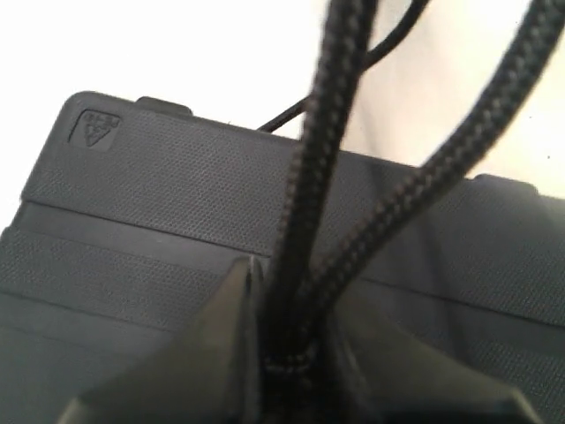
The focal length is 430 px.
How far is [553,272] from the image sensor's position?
19.5 cm

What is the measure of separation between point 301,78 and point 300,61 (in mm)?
13

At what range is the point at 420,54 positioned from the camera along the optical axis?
0.30 metres

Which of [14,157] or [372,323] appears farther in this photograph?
[14,157]

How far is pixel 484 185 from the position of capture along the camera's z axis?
20.8 cm

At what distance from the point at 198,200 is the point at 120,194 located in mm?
35

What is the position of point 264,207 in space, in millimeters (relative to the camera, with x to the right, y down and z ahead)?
(-8, 7, 199)

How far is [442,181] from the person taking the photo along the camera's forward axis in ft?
0.26

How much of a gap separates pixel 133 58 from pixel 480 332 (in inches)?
10.30

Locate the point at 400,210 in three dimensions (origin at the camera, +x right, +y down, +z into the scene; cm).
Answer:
(2.2, 0.3, 8.2)

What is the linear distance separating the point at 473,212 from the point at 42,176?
20.0 centimetres

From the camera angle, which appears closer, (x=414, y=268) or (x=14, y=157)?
(x=414, y=268)

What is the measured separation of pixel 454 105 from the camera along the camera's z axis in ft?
0.93

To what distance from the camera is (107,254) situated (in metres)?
0.19

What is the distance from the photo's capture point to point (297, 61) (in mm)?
297

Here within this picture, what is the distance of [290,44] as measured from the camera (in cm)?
30.1

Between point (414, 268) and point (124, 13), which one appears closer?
point (414, 268)

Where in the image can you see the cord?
[327,132]
